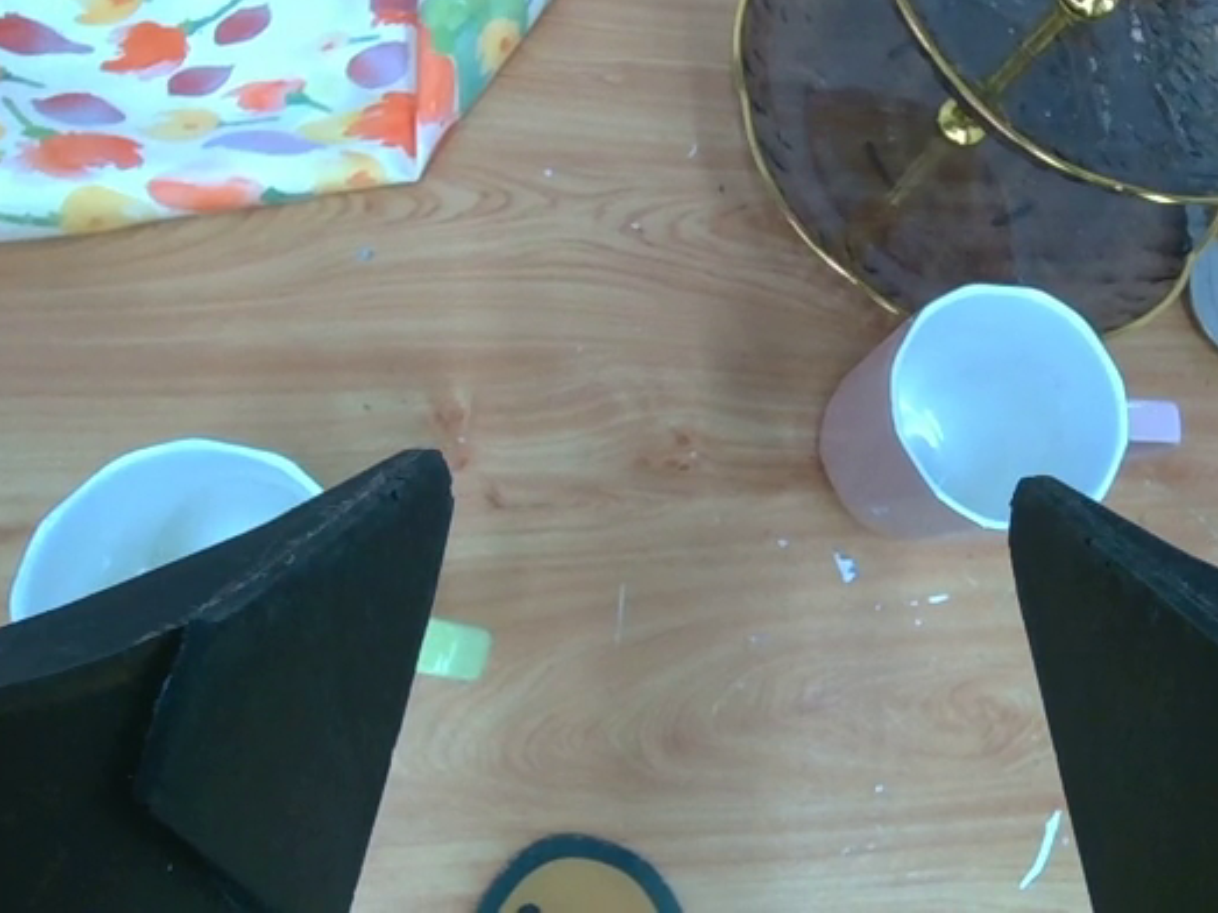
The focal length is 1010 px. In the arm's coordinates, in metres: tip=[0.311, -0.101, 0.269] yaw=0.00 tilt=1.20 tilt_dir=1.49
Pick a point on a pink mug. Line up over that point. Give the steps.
Pink mug: at (979, 406)
Where the gripper would land: (593, 611)
Gap right in the image ≈ 0.137 m
Gap up in the image ≈ 0.078 m
Image right, in the arm's axes = (cos(yaw), sin(yaw)) = (cos(0.00), sin(0.00)) = (1.000, 0.000)
Image up, in the arm's axes = (-sin(yaw), cos(yaw)) = (0.000, 1.000)
Move = gap right × image right + gap up × image up = 0.137 × (1.000, 0.000) + 0.078 × (0.000, 1.000) = (0.137, 0.078) m
New position = tip + move = (0.311, -0.101) + (0.137, 0.078) = (0.448, -0.023) m
Length of the move = √(0.137² + 0.078²) = 0.158 m
Already lined up (within 0.02 m)? 0.158 ≥ 0.02, so no
